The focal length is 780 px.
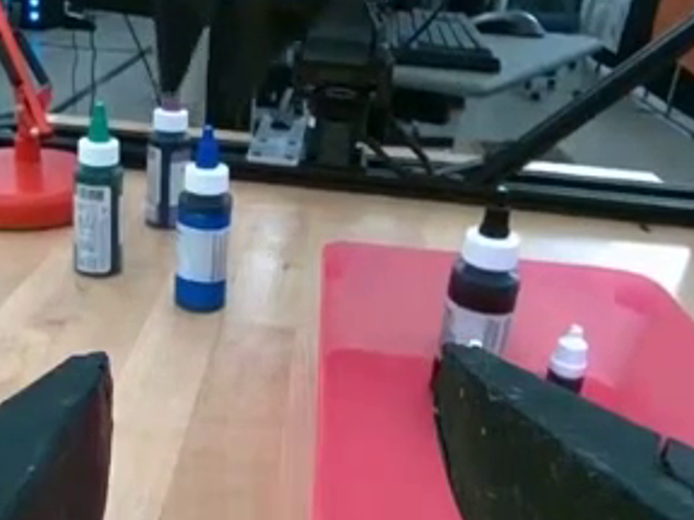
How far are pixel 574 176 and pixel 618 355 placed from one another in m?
0.373

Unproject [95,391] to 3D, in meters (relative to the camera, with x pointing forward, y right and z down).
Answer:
(0.087, -0.029, 0.015)

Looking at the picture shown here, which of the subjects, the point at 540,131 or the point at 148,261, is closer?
the point at 148,261

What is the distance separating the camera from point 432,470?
1.324ft

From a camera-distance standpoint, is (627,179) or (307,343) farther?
(627,179)

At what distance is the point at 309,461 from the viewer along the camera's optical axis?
1.291ft

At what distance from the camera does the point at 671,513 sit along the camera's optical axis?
2.68 inches

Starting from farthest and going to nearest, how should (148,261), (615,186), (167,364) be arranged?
(615,186) > (148,261) > (167,364)

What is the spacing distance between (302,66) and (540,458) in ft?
2.182

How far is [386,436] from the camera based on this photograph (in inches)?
16.61

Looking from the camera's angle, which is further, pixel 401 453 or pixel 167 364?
pixel 167 364

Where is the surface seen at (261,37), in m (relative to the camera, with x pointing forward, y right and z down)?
(0.426, -0.048, -0.123)

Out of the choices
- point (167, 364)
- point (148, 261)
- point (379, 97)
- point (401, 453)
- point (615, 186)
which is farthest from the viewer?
point (615, 186)

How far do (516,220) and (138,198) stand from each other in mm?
347

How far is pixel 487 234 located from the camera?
42.4 centimetres

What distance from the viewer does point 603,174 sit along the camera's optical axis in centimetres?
85.7

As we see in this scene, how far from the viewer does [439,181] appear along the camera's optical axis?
0.784 m

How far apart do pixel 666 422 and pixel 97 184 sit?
0.367 metres

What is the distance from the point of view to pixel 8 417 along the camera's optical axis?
0.251ft

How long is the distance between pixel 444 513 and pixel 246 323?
0.187m

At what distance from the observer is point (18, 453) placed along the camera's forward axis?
0.226ft

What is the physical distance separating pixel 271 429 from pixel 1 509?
1.174 ft

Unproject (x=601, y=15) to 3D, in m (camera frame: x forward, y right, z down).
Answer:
(3.794, 1.135, -1.122)
